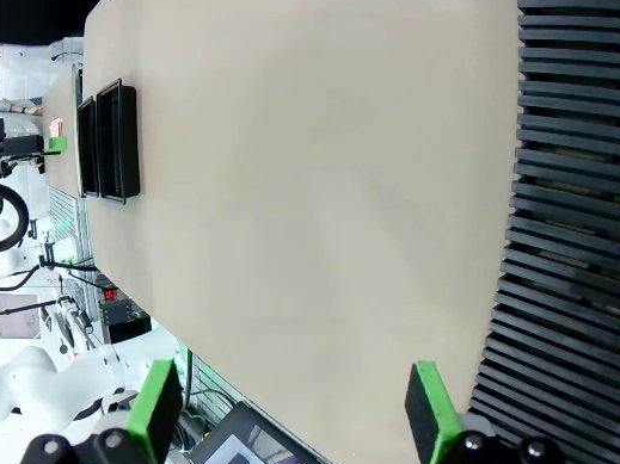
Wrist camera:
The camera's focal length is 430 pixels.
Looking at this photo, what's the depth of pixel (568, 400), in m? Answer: 0.170
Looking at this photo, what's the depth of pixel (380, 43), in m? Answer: 0.258
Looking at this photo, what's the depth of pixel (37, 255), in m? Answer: 1.658
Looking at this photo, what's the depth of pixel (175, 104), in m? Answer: 0.488
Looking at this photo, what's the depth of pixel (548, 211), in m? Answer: 0.174
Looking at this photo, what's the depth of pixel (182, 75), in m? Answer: 0.467
